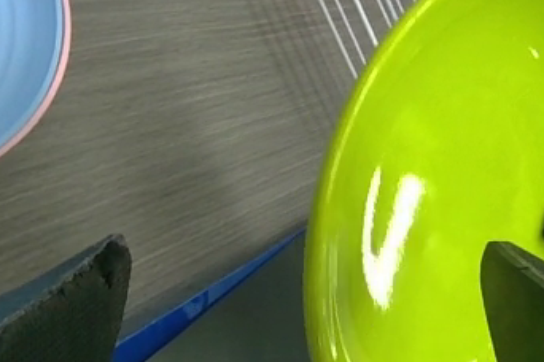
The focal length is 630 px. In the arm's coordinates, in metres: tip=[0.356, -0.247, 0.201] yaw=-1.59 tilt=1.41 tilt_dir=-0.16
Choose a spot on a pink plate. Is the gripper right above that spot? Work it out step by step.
Pink plate: at (58, 78)
Where the gripper would land: (310, 251)
Error right in the picture ~ -0.025 m
Error up in the picture ~ 0.118 m
Picture right, in the arm's axes = (cos(yaw), sin(yaw)) = (cos(-1.59), sin(-1.59)) = (-0.019, -1.000)
Picture up, in the arm's axes = (-sin(yaw), cos(yaw)) = (1.000, -0.019)
Move = error right * picture right + error up * picture up = -0.025 * (-0.019, -1.000) + 0.118 * (1.000, -0.019) = (0.118, 0.023) m
Target = tip + move = (0.356, -0.247) + (0.118, 0.023) = (0.474, -0.224) m
Distance to move = sqrt(0.118**2 + 0.023**2) = 0.120 m
Lined up (within 0.02 m)? 0.120 >= 0.02, so no
